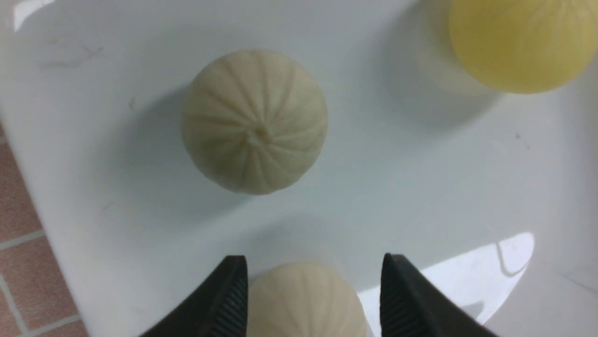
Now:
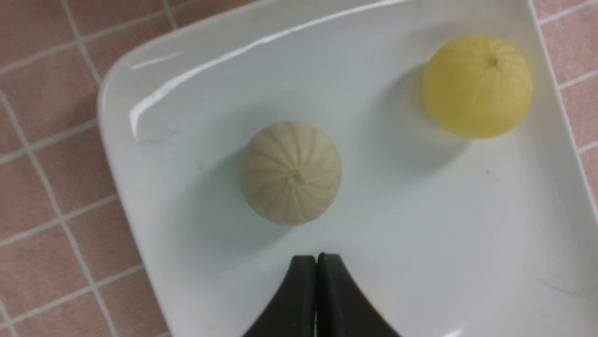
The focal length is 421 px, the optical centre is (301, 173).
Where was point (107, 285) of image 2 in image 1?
[4, 250]
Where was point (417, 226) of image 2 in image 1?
[417, 202]
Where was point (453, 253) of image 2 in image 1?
[458, 238]
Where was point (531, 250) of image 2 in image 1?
[553, 239]
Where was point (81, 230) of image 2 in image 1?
out of view
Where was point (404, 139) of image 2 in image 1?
[415, 87]
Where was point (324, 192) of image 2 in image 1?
[300, 156]
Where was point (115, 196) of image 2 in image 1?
[11, 135]
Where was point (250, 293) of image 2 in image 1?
[195, 274]
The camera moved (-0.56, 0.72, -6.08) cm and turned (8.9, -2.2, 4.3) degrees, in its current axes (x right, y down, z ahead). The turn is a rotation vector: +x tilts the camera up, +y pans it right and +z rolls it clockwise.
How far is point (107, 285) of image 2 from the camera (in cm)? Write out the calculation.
Same point in image 1: (4, 250)
Lens distortion: small
Corrected for the turn = (4, 250) rotated by (-8.9, 2.2, -4.3) degrees = (24, 339)
Shift in x = 24 - 107 = -83 px
Pixels from centre = 24 - 301 = -277 px
Depth = (focal length * move right - pixels from centre * move ahead) / shift = (421 * (-0.56) - (-277) * (-6.08)) / (-83) = (-235.76 - 1684.16) / (-83) = -1919.92 / (-83) = 23.1 cm
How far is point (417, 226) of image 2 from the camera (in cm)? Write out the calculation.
Same point in image 1: (417, 202)
Lens distortion: small
Corrected for the turn = (417, 202) rotated by (-8.9, 2.2, -4.3) degrees = (442, 260)
Shift in y = 260 - 226 = 34 px
Pixels from centre = 260 - 173 = 87 px
Depth = (focal length * move down - pixels from centre * move ahead) / shift = (421 * 0.72 - 87 * (-6.08)) / 34 = (303.12 - (-528.96)) / 34 = 832.08 / 34 = 24.5 cm
